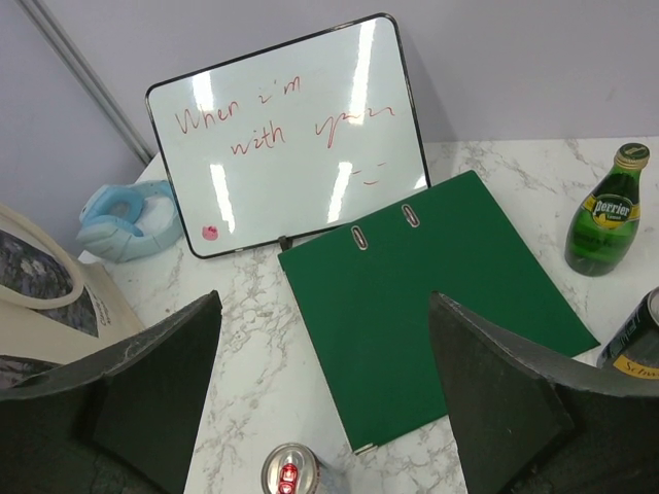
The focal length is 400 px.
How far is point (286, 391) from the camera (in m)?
0.53
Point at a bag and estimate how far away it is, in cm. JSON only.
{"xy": [65, 311], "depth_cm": 52.5}
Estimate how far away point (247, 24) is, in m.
0.67
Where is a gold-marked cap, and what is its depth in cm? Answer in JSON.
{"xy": [632, 156], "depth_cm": 39.5}
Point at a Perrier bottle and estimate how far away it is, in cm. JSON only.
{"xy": [604, 221], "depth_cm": 44.7}
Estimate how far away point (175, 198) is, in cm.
68.5
